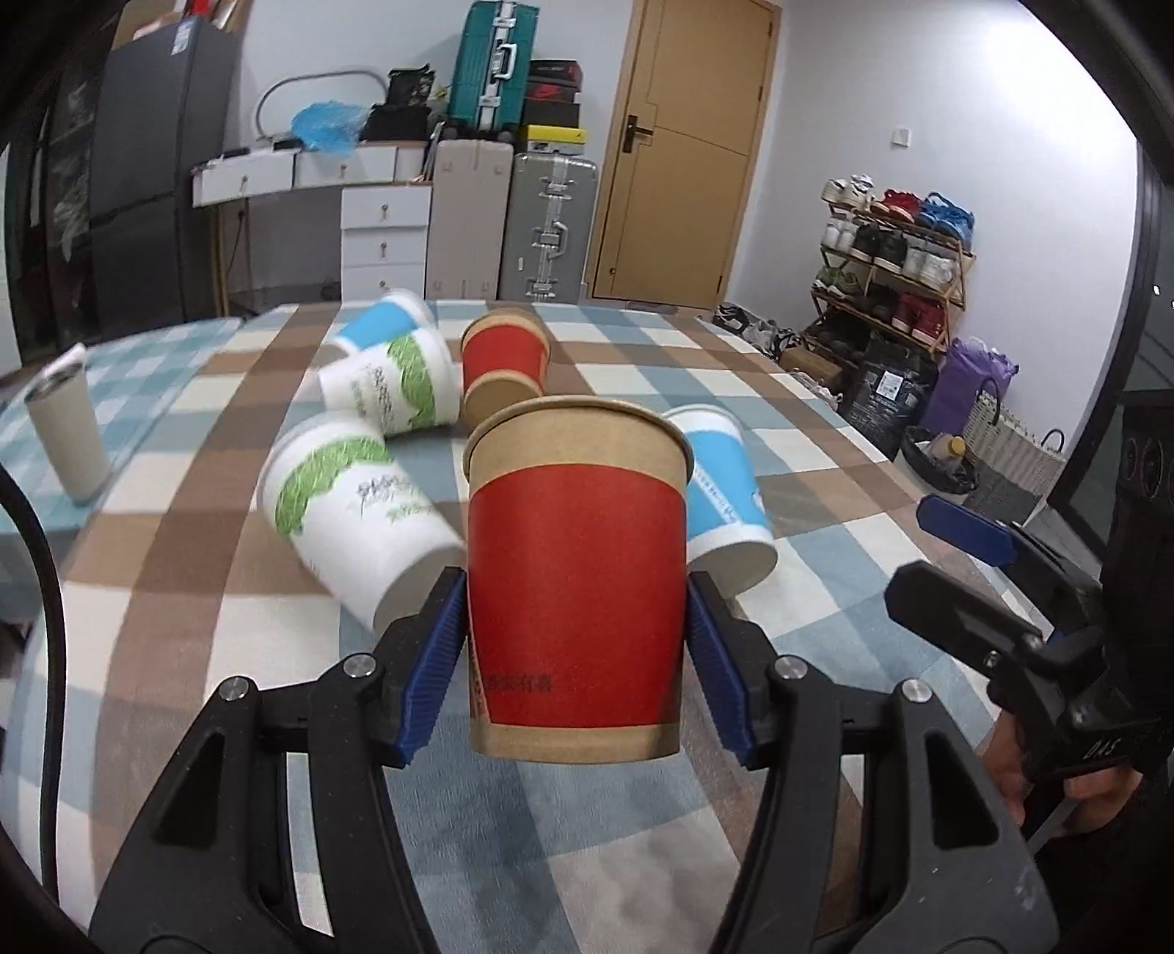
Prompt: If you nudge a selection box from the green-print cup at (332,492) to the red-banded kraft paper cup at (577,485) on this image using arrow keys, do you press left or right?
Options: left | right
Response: right

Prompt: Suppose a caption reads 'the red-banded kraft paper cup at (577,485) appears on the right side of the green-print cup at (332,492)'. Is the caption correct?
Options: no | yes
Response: yes

